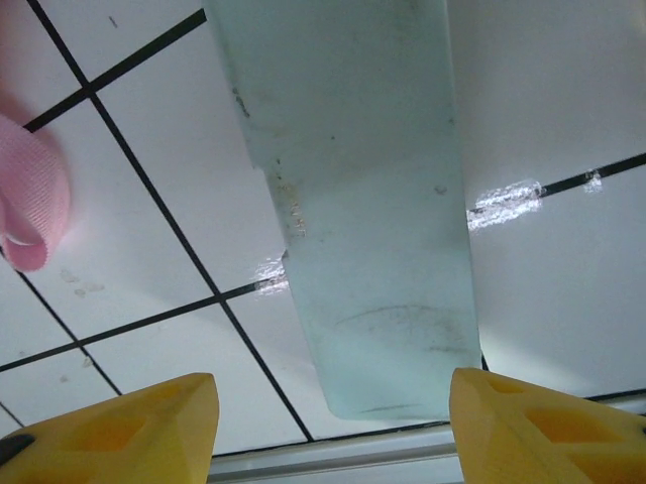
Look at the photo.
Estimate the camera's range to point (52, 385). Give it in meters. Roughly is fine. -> 0.24 m
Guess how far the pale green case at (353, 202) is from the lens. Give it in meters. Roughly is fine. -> 0.13 m
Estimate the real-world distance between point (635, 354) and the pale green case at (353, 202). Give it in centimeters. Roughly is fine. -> 13 cm
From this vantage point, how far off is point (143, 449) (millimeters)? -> 61 mm
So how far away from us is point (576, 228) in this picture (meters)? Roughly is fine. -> 0.14 m
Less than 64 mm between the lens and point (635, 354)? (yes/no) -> no
